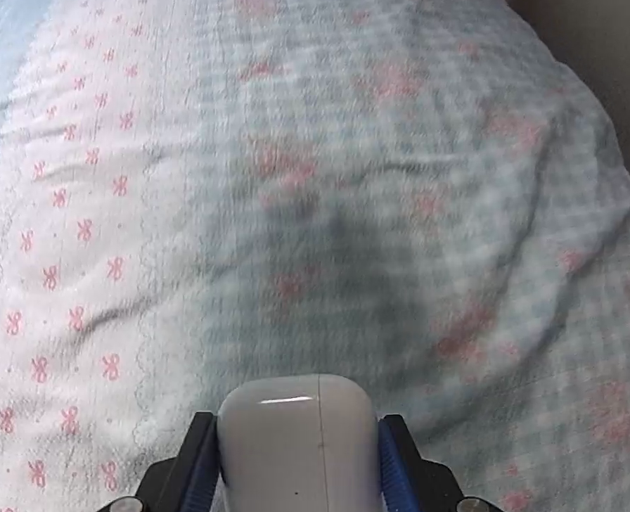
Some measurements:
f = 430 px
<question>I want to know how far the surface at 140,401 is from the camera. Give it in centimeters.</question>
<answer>20.3 centimeters</answer>
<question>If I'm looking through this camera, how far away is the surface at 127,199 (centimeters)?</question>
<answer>26.1 centimeters</answer>
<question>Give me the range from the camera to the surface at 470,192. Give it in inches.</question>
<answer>10.2 inches</answer>
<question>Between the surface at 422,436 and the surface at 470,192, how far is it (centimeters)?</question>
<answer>15.2 centimeters</answer>
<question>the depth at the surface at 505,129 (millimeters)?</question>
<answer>282 millimeters</answer>
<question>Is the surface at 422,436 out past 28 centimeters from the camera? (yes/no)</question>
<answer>no</answer>
